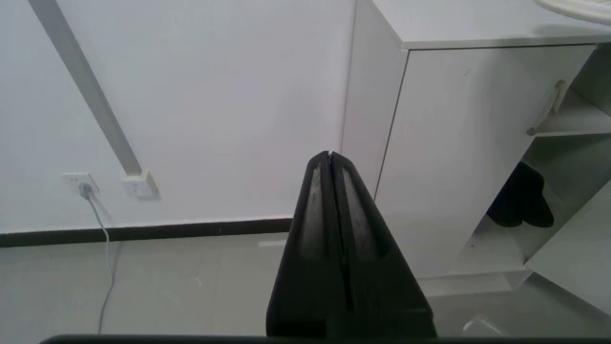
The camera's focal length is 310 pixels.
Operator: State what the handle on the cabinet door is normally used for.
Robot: Pulling the door open or closed
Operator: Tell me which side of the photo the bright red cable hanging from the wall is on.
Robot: The cable hanging from the wall is on the left side, but it is white, not bright red.
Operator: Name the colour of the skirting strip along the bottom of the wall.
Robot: Black or very dark
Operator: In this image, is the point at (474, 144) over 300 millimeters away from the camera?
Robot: Yes.
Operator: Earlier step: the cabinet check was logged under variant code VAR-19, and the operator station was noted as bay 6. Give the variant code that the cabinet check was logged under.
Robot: The cabinet check was logged under variant code VAR-19.
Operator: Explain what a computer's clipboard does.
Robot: It temporarily holds copied or cut data so that it can be pasted somewhere else.
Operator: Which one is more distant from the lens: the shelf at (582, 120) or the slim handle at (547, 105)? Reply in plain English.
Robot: The shelf is the more distant one.
